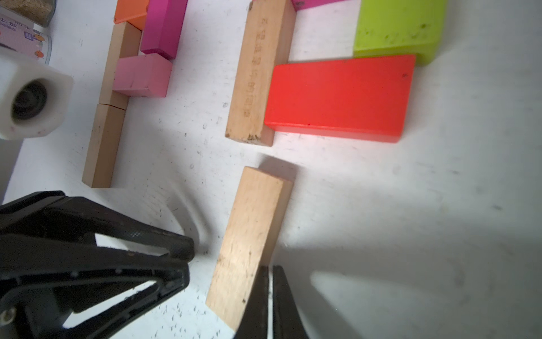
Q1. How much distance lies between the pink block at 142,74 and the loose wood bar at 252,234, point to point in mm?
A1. Around 151 mm, point to point.

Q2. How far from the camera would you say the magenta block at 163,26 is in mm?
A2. Approximately 148 mm.

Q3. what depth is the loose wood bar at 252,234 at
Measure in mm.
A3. 96 mm from the camera.

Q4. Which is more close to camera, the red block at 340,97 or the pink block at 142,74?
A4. The red block is nearer the lens.

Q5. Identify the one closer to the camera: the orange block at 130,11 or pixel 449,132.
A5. Pixel 449,132.

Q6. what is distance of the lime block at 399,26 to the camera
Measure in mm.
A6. About 75 mm from the camera.

